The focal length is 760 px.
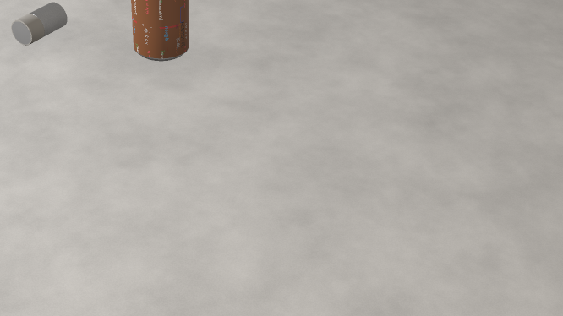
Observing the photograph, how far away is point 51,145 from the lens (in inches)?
23.75

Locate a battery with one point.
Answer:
(39, 24)

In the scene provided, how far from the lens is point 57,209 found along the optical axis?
543 mm

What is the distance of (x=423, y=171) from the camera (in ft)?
1.994

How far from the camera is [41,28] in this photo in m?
0.729

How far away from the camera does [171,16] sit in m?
0.696

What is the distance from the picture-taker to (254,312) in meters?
0.476

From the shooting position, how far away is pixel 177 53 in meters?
0.722

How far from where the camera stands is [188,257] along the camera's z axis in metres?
0.512
